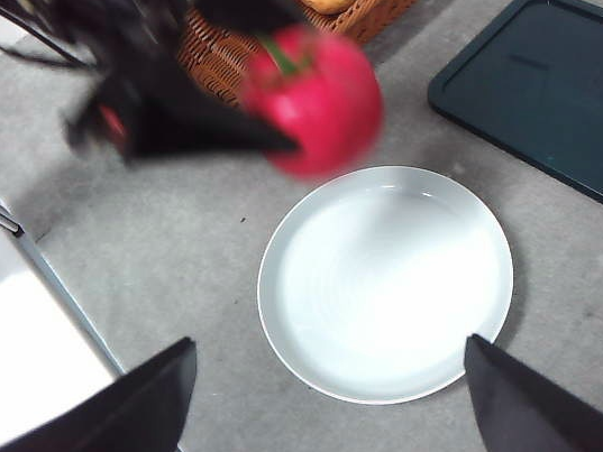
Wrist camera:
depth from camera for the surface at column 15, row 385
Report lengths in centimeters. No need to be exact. approx. 44 cm
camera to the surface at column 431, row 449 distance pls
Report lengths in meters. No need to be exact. approx. 0.31 m
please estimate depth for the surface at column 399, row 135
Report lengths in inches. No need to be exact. approx. 17 in
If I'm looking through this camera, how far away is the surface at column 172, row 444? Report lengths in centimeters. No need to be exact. approx. 11 cm
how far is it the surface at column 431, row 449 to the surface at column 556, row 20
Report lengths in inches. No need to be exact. approx. 15 in
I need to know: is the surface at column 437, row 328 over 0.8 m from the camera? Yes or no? no
